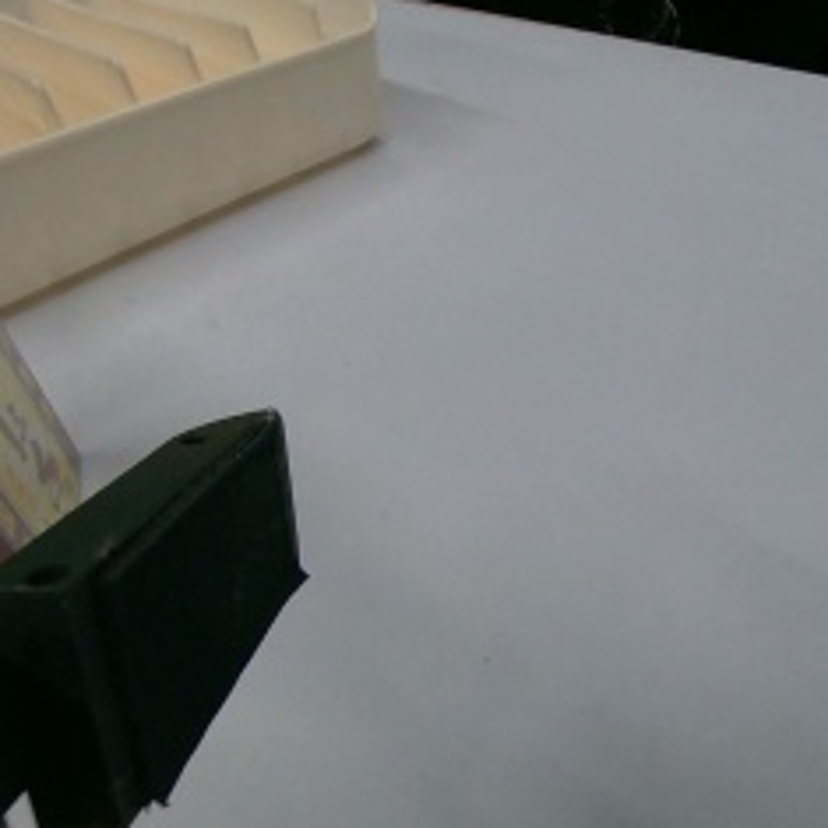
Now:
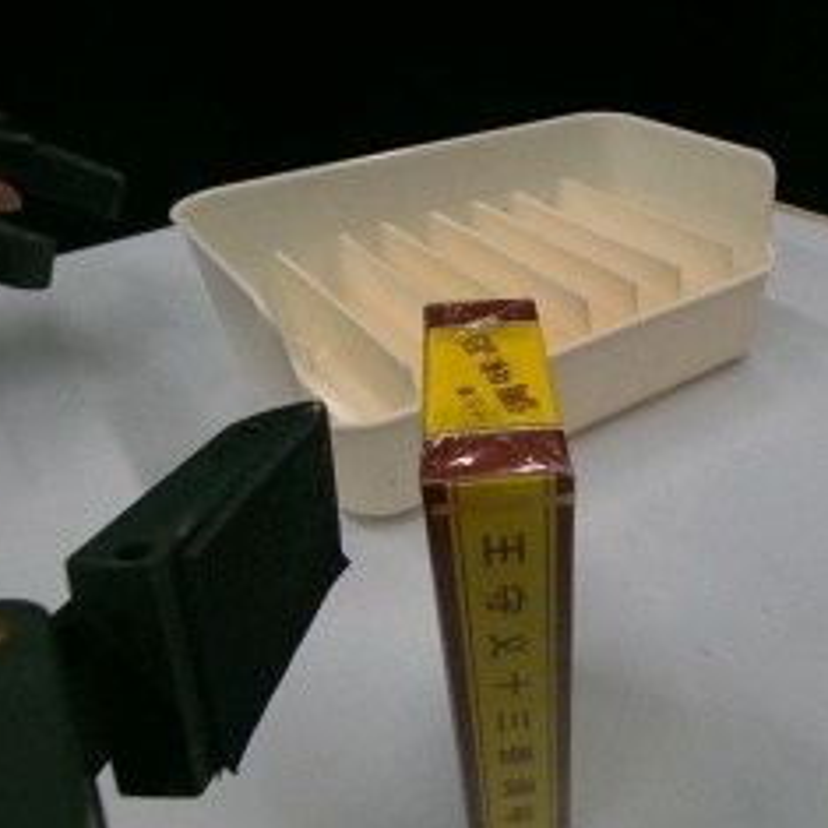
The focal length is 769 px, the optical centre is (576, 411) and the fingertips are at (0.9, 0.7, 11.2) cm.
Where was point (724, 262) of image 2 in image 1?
[309, 24]
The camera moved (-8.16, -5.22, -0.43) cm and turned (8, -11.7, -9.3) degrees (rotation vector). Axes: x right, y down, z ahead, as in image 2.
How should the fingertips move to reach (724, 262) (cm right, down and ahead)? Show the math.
Match in image 1: (309, 24)
Lens distortion: small
Without the rotation = (309, 24) rotated by (-8, 11.7, 9.3) degrees = (536, 141)
Parallax in x = 536 - 724 = -188 px
Pixels from centre = 536 - 576 = -40 px
Depth = (focal length · move right - pixels from centre · move ahead) / parallax = (769 · (-8.16) - (-40) · (-0.43)) / (-188) = (-6275.04 - 17.2) / (-188) = -6292.24 / (-188) = 33.5 cm
Right of the camera = (x - centre x) · depth / focal length = (724 - 576) · 33.5 / 769 = 6.4 cm
Down from the camera = (y - centre y) · depth / focal length = (262 - 411) · 33.5 / 769 = -6.5 cm
Offset = (right, down, depth) - fingertips = (6.4, -6.5, 33.5) - (0.9, 0.7, 11.2) = (5.5, -7.2, 22.3) cm
Between the fingers? no
